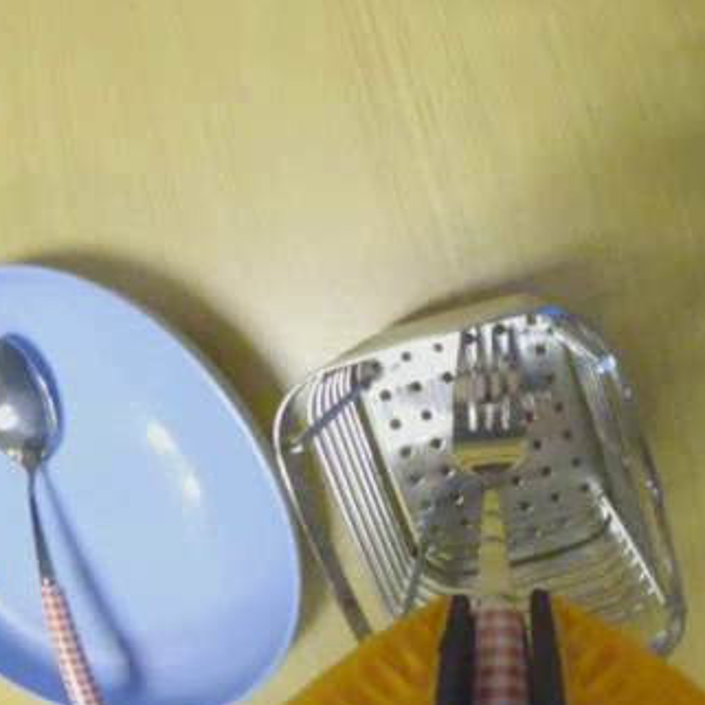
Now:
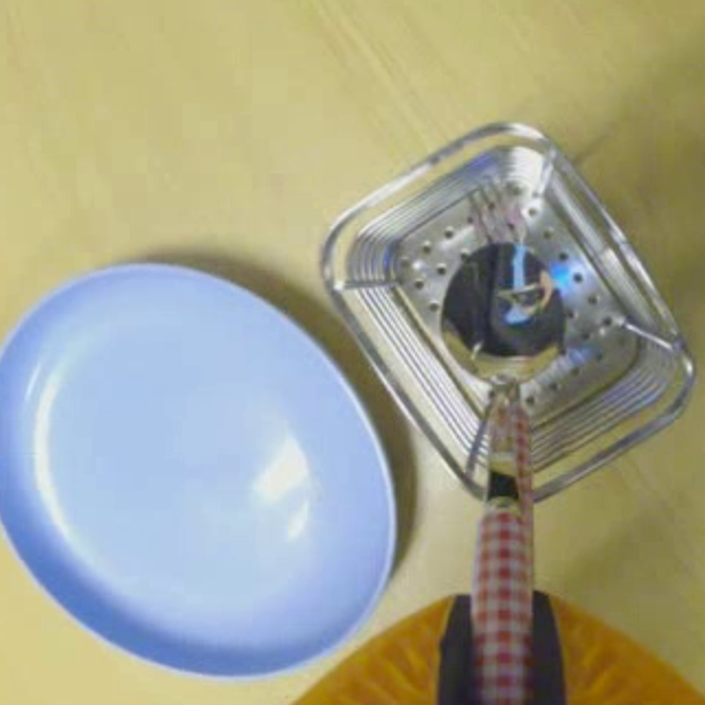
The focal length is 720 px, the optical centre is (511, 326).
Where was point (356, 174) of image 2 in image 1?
[341, 223]
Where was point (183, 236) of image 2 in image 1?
[128, 238]
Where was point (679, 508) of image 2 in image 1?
hidden
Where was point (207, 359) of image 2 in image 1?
[112, 390]
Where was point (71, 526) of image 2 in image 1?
out of view
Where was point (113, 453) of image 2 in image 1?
out of view
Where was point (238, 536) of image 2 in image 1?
[100, 577]
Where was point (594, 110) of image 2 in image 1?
[632, 223]
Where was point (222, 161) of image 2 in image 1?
[194, 166]
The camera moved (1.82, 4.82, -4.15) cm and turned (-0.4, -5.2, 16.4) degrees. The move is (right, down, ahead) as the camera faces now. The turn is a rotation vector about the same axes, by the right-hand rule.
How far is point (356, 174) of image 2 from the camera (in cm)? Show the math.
Same point in image 1: (341, 223)
Lens distortion: too large to triangulate
Depth by eye ≈ 30.3 cm
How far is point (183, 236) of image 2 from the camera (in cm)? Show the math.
Same point in image 1: (128, 238)
Lens distortion: too large to triangulate
Depth by eye ≈ 30.4 cm
